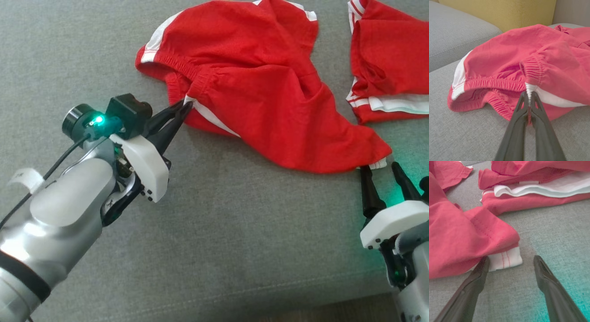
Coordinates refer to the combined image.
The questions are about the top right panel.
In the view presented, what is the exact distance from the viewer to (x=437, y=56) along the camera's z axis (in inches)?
16.12

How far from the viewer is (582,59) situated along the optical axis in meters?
0.147

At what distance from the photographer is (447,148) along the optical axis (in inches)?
5.59

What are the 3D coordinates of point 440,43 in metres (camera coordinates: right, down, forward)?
(-0.245, -0.133, 0.438)

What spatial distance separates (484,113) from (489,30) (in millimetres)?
475

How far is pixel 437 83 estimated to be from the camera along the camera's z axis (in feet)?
0.795

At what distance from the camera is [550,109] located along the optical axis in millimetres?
118

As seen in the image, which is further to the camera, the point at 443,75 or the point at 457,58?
the point at 457,58

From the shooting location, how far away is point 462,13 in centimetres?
73.9

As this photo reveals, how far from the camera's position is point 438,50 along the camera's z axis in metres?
0.420

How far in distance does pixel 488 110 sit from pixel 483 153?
0.194 ft

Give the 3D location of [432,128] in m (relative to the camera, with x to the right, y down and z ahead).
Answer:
(-0.106, 0.067, 0.165)

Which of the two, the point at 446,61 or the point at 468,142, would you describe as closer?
the point at 468,142

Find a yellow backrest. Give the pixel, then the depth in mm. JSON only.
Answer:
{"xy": [497, 11], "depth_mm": 568}

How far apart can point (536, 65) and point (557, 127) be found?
0.103 metres

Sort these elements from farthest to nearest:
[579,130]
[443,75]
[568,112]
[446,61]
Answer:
[446,61] > [443,75] > [568,112] > [579,130]

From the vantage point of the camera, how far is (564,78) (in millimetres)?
99

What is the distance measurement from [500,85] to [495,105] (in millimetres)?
26
